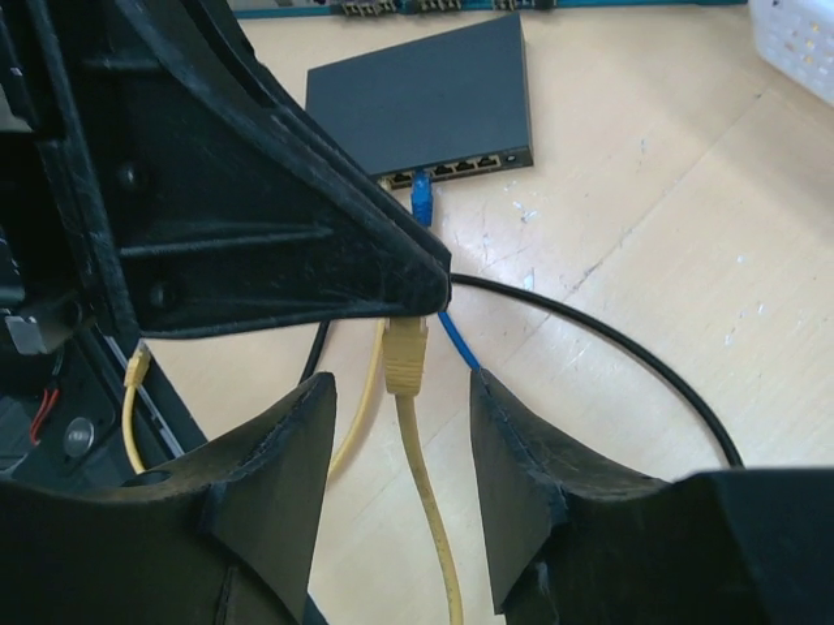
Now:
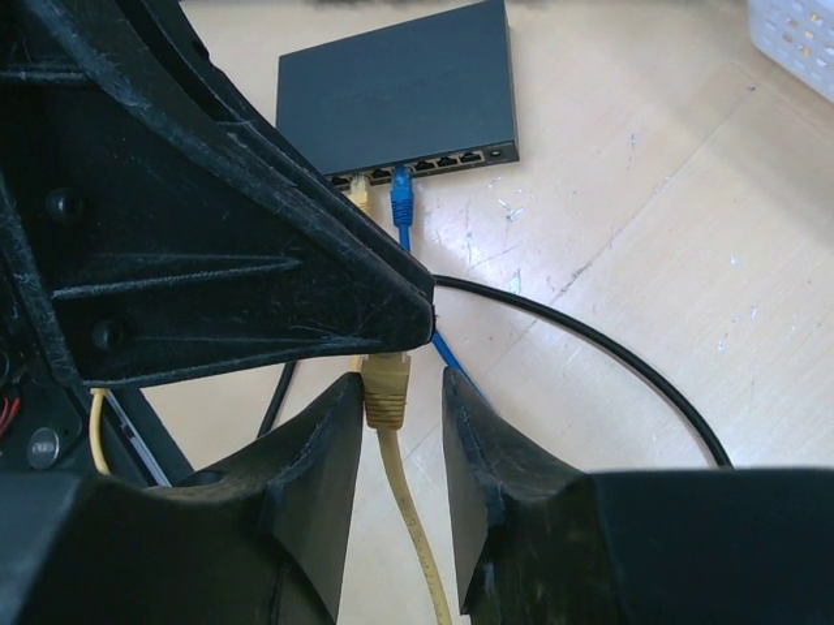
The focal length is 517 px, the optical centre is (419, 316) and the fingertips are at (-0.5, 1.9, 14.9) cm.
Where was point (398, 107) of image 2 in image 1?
[418, 115]
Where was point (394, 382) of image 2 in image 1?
[412, 349]
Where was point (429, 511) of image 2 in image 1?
[445, 499]
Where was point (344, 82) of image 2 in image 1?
[368, 93]
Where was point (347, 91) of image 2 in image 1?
[370, 101]
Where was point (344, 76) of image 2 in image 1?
[368, 87]
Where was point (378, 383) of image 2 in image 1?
[397, 349]
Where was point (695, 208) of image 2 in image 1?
[702, 209]
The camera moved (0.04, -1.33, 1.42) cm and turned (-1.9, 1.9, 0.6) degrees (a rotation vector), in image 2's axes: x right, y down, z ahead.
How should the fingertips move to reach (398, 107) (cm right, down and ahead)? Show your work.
Same point in image 1: (418, 115)
Lens distortion: small
Without the rotation = (418, 115) rotated by (1.9, -1.9, -0.6) degrees = (398, 95)
Shift in y = 95 - 107 = -12 px
Pixels from centre = 95 - 316 = -221 px
Depth = (focal length * move down - pixels from centre * move ahead) / shift = (517 * (-1.33) - (-221) * 1.42) / (-12) = (-687.61 - (-313.82)) / (-12) = -373.79 / (-12) = 31.1 cm
Right of the camera = (x - centre x) * depth / focal length = (398 - 419) * 31.1 / 517 = -1.3 cm
Down from the camera = (y - centre y) * depth / focal length = (107 - 316) * 31.1 / 517 = -12.6 cm
Offset = (right, down, depth) - fingertips = (-1.3, -12.6, 31.1) - (-0.5, 1.9, 14.9) = (-0.8, -14.5, 16.2) cm
If I closed now, would that point be between the fingertips? no
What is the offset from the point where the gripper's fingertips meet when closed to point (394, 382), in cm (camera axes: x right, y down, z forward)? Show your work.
Same point in image 1: (412, 349)
Lens distortion: small
Without the rotation = (412, 349) rotated by (1.9, -1.9, -0.6) degrees = (395, 332)
Shift in y = 332 - 382 = -50 px
Pixels from centre = 332 - 316 = 16 px
Depth = (focal length * move down - pixels from centre * move ahead) / shift = (517 * (-1.33) - 16 * 1.42) / (-50) = (-687.61 - 22.72) / (-50) = -710.33 / (-50) = 14.2 cm
Right of the camera = (x - centre x) * depth / focal length = (394 - 419) * 14.2 / 517 = -0.7 cm
Down from the camera = (y - centre y) * depth / focal length = (382 - 316) * 14.2 / 517 = 1.8 cm
Offset = (right, down, depth) - fingertips = (-0.7, 1.8, 14.2) - (-0.5, 1.9, 14.9) = (-0.2, -0.1, -0.7) cm
If I closed now, would that point be between the fingertips? yes
